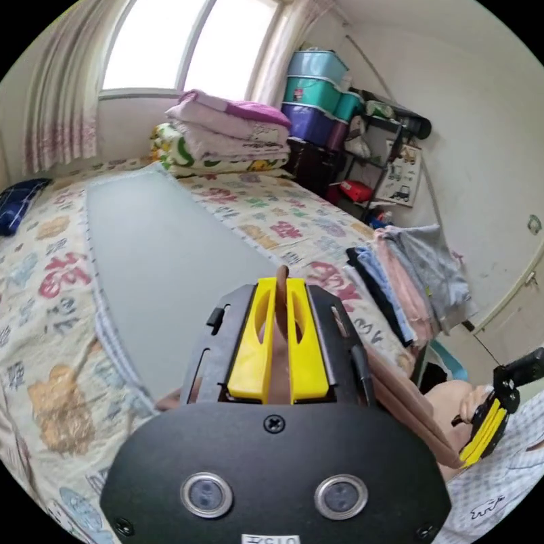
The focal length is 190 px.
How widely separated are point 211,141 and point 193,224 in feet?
2.744

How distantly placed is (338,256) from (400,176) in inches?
86.98

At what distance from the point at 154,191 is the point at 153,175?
33.6 cm

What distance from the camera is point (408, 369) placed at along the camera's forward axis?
547 mm

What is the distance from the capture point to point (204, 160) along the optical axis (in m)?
1.294

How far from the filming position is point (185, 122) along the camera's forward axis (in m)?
1.091

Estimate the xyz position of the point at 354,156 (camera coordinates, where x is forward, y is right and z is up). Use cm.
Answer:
(235.1, 121.2, 171.5)

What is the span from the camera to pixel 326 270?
896mm

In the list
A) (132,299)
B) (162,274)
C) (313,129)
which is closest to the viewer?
(132,299)

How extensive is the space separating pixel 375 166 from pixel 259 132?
184.7 centimetres

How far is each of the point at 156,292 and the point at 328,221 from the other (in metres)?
1.231

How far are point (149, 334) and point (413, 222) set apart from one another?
3117 mm

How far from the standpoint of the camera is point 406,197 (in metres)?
2.206

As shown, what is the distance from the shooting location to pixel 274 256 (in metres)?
0.854

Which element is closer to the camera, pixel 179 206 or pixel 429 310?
pixel 429 310

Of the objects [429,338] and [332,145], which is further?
[332,145]

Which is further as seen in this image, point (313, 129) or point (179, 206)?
point (313, 129)

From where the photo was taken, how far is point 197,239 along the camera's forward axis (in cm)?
77.7

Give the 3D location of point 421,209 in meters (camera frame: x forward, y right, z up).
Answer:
(2.150, 2.153, 0.921)

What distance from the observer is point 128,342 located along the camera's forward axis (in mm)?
397

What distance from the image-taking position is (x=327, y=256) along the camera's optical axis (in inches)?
39.40

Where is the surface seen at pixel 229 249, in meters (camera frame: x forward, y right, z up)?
(0.784, -0.180, 0.095)

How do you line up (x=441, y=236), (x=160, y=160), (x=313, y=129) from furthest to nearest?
(x=313, y=129)
(x=160, y=160)
(x=441, y=236)
